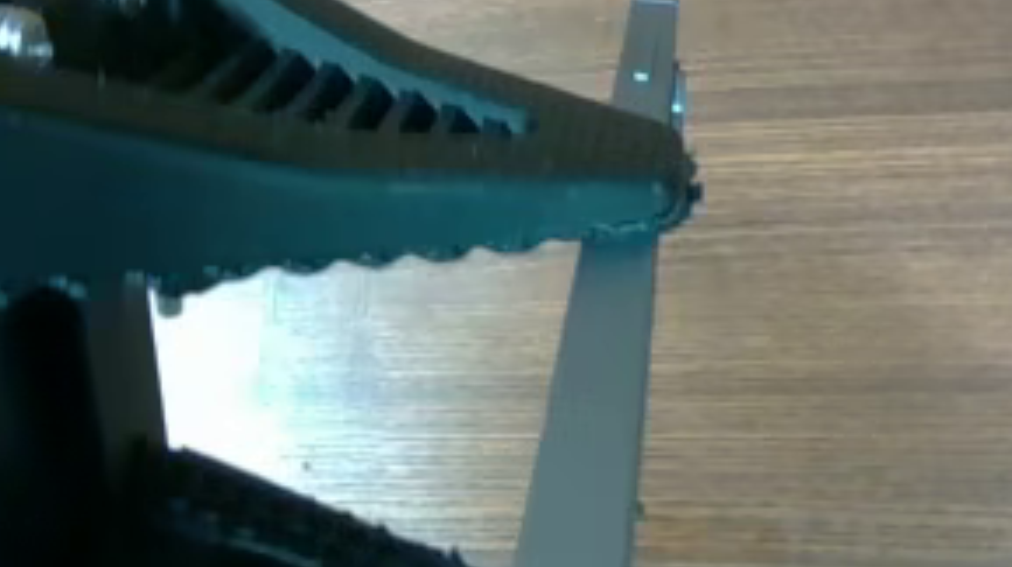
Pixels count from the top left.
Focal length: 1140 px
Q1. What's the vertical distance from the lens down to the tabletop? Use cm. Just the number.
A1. 39.4

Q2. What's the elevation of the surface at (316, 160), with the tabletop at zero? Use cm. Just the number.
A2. 30.2

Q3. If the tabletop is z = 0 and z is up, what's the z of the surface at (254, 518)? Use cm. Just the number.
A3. 22.9

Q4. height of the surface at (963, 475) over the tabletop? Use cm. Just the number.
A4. 0.0

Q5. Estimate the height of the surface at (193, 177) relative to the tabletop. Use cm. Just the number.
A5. 30.7

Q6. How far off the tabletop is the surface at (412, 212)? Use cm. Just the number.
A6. 29.6

